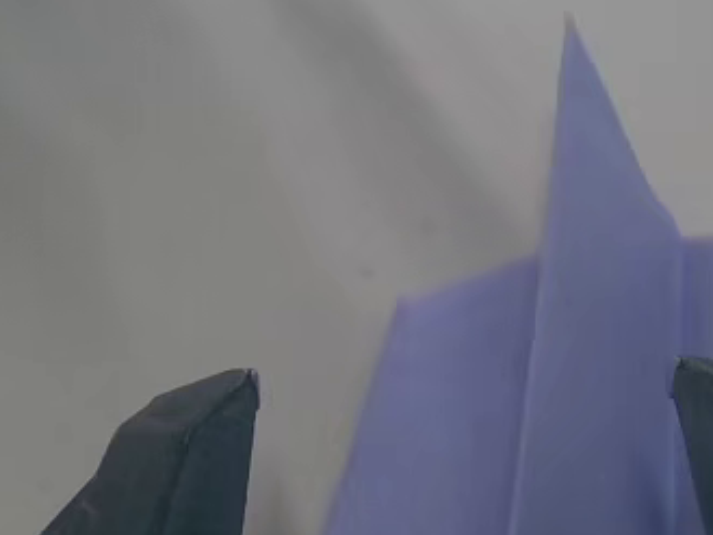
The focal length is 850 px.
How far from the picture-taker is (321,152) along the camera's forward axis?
16.1 cm

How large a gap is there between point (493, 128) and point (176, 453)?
113mm

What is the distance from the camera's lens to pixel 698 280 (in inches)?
5.04

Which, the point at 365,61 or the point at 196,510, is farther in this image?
the point at 365,61

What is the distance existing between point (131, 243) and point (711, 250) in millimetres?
94

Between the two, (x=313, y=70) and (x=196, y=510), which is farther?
(x=313, y=70)

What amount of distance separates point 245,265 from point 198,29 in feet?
0.212

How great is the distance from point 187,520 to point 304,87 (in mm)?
116

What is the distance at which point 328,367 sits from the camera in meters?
0.127

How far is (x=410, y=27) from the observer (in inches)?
7.45

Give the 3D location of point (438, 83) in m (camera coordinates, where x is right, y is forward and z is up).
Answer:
(0.017, 0.177, 0.038)

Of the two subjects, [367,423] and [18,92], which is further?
[18,92]

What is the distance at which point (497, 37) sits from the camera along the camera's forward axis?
0.190 meters

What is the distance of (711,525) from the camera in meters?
0.084

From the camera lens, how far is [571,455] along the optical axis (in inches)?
4.28

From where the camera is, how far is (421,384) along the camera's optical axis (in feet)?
0.380

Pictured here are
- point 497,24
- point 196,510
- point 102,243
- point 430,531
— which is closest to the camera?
point 196,510

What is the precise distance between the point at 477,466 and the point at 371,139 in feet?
0.252

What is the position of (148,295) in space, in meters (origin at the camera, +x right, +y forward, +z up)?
(-0.033, 0.136, -0.005)

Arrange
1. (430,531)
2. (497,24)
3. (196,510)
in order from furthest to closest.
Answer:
(497,24) → (430,531) → (196,510)

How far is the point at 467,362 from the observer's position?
0.386 ft

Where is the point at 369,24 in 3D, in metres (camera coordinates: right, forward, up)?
(0.003, 0.188, 0.053)
